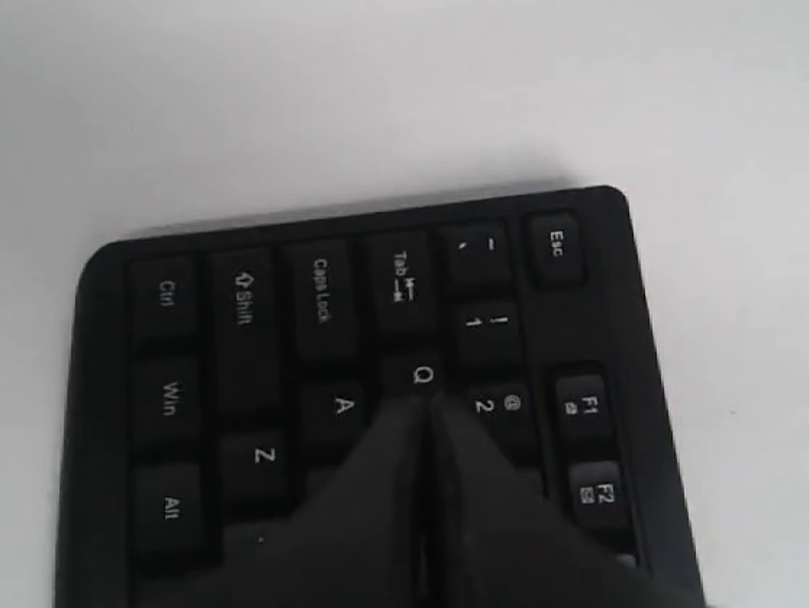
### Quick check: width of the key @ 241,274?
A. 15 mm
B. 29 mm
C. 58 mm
A

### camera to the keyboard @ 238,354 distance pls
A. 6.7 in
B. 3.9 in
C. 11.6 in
A

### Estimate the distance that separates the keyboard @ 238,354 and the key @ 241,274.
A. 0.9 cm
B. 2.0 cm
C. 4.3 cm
B

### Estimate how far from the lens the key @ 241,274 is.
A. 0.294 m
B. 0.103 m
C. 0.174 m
C

